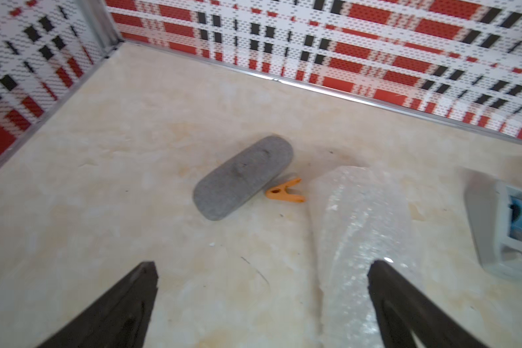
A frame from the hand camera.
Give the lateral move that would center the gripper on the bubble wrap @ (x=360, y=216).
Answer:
Estimate: 0.108 metres to the right.
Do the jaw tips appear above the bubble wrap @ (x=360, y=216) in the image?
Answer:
No.
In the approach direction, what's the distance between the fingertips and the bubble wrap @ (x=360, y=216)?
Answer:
Close to 0.122 metres.
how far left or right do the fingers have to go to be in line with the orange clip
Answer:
Approximately 0.023 metres to the right.
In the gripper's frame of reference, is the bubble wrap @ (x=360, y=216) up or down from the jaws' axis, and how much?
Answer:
Move the gripper 0.083 metres down.
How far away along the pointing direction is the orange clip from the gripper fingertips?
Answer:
About 0.201 metres along the axis.
